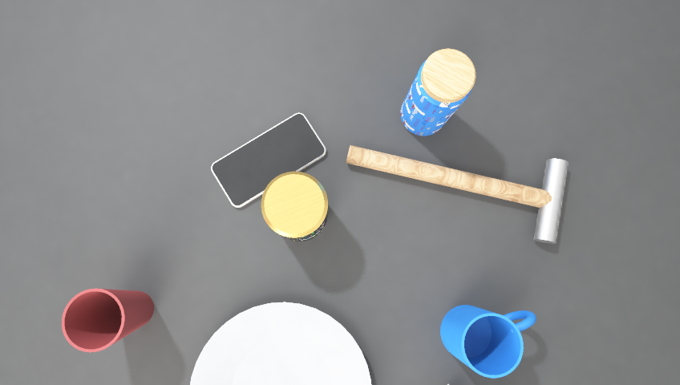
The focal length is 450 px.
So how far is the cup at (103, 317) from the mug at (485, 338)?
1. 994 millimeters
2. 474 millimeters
2
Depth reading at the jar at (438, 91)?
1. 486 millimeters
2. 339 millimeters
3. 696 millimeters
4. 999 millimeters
1
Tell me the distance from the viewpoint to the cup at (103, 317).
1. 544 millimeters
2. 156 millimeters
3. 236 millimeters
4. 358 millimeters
1
